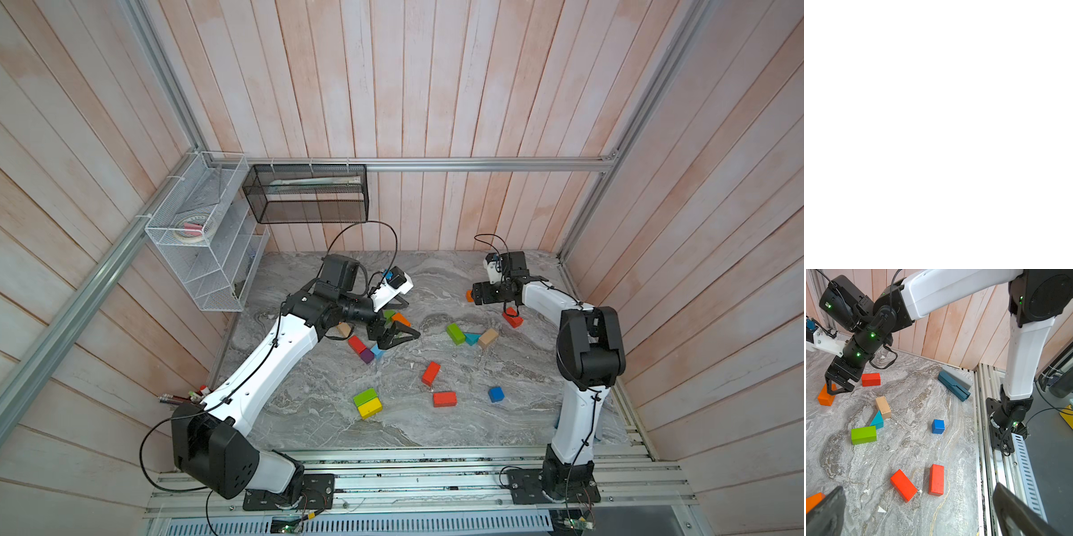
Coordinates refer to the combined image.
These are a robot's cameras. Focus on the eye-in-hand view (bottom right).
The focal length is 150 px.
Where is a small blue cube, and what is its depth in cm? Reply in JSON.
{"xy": [937, 426], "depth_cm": 43.1}
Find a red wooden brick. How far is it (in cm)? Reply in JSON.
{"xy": [871, 379], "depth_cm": 49.2}
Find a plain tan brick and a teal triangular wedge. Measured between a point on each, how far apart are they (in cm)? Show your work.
Plain tan brick: pixel (883, 407), depth ≈ 43.7 cm
Teal triangular wedge: pixel (877, 420), depth ≈ 40.6 cm
Offset in the image plane ≈ 3.4 cm
Depth offset = 43.7 − 40.6 = 3.1 cm
Straight-line distance = √(offset in the image plane² + depth offset²) = √(3.4² + 3.1²) = 4.6 cm
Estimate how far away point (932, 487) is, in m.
0.336
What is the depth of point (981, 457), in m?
0.432
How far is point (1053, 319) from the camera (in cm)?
27.2
